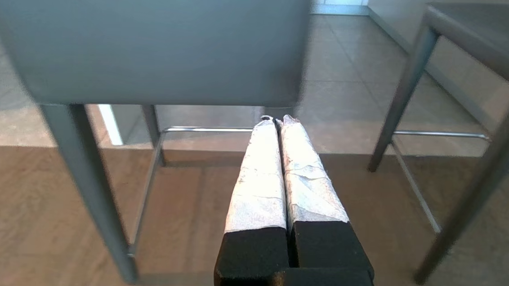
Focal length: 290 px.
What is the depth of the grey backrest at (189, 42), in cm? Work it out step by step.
Real span ≈ 36.1 cm
Edge pixels: (2, 42), (305, 42)
Apparent span = 305 − 2 = 303 px
Distance from the camera = focal length × real span / apparent span = 290 × 36.1 / 303 = 34.6 cm
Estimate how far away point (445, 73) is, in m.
1.46
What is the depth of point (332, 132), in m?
1.23
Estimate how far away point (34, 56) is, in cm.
35.6
